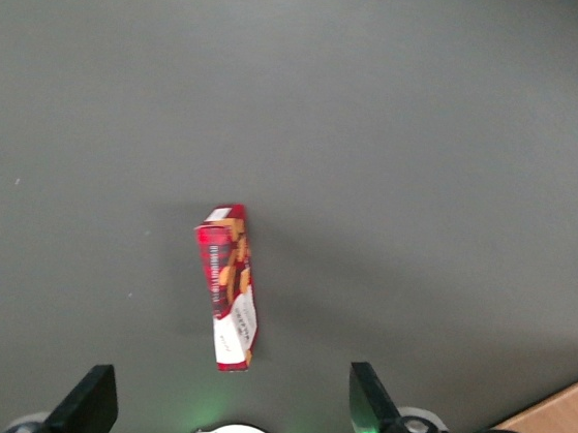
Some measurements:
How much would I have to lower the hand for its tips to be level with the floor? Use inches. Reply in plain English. The tips are 16.6 in up.
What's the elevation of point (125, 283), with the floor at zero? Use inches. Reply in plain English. Its height is 0.0 in.
